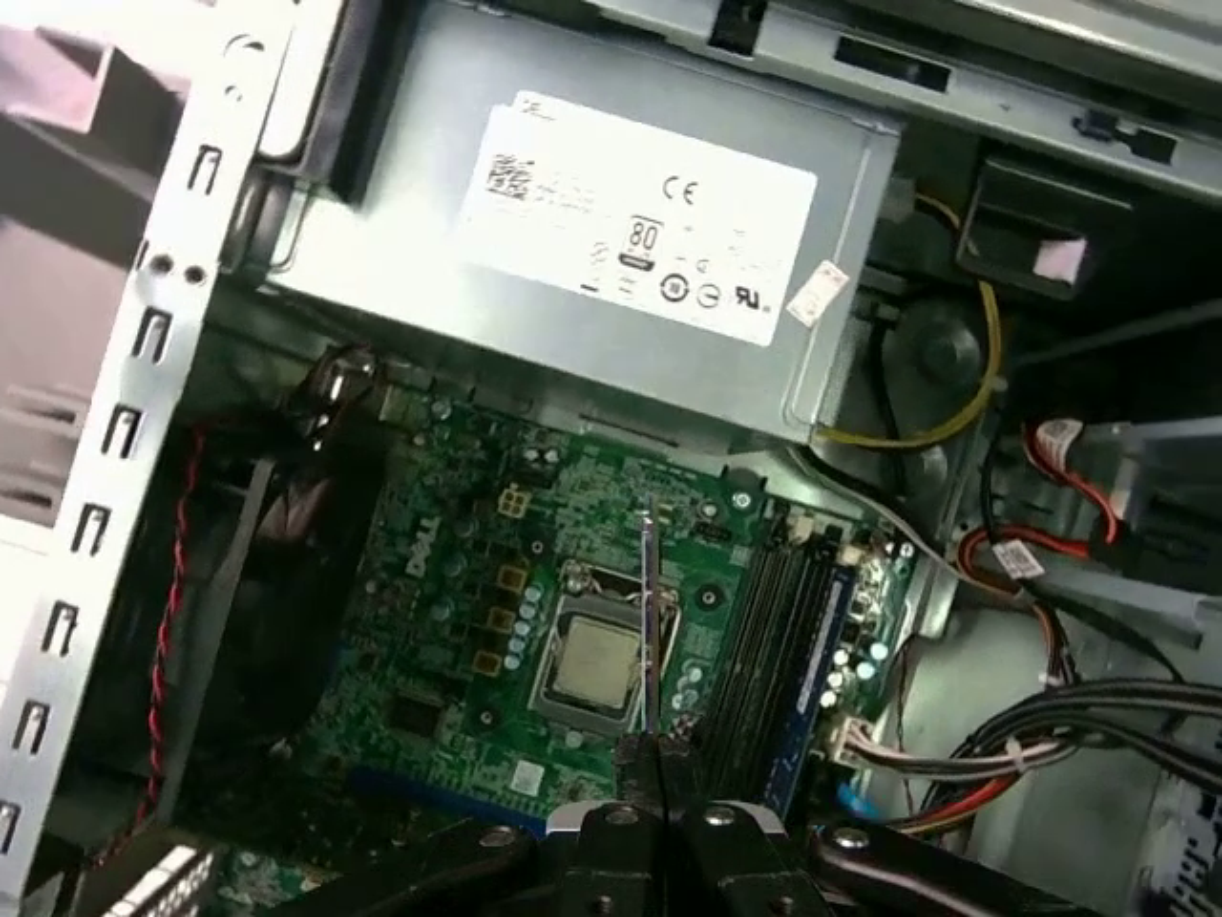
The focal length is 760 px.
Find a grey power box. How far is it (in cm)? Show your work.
Pixel: (621, 214)
Edge pixels: (381, 151), (853, 293)
Size in the image = √((853 − 381)² + (293 − 151)²) = 493 px
Actual size ≈ 11.6 cm
Distance from the camera = focal length × actual size / size in the image = 760 × 11.6 / 493 = 17.9 cm
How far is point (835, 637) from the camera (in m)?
0.298
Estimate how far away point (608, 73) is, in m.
0.177
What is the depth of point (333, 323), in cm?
21.7
